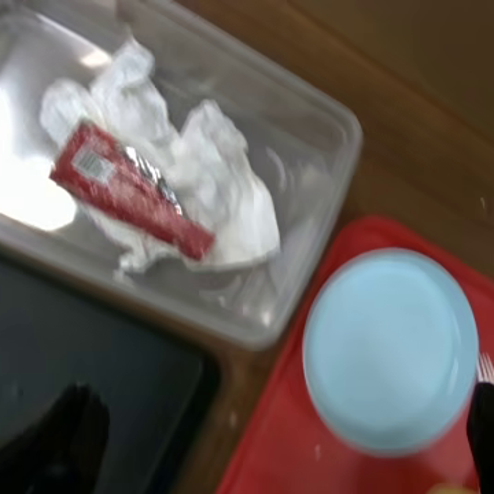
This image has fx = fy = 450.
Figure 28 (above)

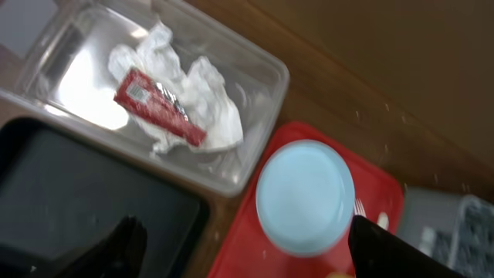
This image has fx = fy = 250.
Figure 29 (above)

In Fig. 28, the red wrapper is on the left.
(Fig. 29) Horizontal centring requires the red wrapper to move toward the right.
